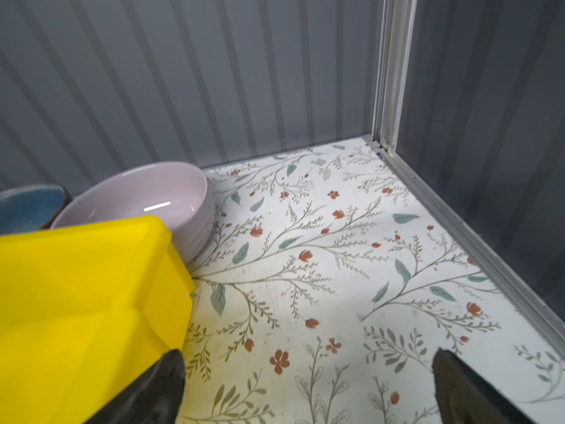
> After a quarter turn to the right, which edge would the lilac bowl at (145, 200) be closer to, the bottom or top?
Top
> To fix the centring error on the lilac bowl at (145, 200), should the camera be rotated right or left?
Left
